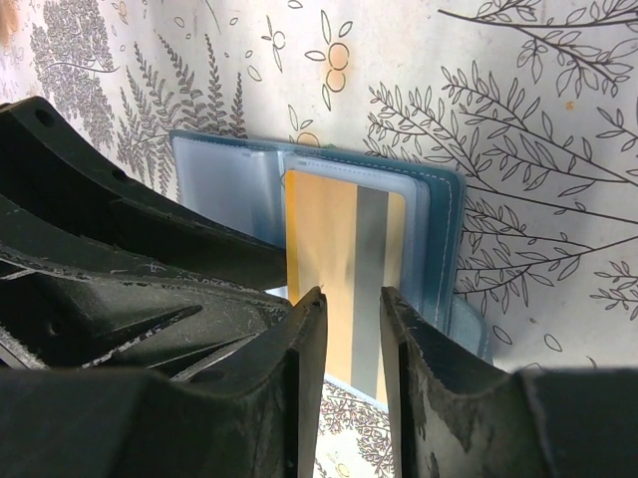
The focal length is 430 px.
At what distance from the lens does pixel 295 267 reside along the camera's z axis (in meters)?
0.179

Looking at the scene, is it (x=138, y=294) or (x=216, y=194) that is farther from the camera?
(x=216, y=194)

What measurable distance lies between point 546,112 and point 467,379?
0.075 metres

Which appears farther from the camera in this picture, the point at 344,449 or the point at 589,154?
the point at 344,449

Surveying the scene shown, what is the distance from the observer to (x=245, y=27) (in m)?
0.180

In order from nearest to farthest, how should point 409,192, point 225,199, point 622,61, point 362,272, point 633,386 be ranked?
point 633,386 → point 622,61 → point 409,192 → point 362,272 → point 225,199

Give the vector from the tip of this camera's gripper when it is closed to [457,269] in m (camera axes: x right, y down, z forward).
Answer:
(0.033, -0.010, -0.011)

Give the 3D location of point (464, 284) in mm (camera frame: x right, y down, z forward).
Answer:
(48, 15, 137)

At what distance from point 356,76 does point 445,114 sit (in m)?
0.036

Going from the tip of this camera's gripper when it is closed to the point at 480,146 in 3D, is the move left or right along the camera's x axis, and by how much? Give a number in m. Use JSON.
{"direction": "right", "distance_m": 0.035}

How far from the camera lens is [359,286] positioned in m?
0.158

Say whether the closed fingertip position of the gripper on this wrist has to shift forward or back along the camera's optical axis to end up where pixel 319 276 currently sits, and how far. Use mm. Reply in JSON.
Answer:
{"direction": "forward", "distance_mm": 23}

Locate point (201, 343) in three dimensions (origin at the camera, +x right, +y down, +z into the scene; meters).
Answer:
(-0.044, 0.039, 0.166)

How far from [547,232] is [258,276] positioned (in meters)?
0.118

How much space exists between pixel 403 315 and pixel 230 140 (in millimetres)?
122

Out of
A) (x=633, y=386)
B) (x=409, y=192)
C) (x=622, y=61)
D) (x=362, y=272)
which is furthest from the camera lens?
(x=362, y=272)

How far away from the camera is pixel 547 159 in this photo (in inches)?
4.29

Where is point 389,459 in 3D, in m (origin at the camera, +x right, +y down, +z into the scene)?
(0.032, 0.099, 0.189)

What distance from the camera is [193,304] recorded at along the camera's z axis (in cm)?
15.6

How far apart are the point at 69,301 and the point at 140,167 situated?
0.503 ft

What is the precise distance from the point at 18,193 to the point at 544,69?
176 mm

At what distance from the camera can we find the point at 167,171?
261mm

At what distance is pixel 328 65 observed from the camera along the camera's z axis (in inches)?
6.05

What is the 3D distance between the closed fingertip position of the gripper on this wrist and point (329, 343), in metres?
0.039

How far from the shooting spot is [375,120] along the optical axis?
0.146m

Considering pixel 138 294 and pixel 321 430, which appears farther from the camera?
pixel 321 430

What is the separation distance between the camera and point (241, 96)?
0.193 meters
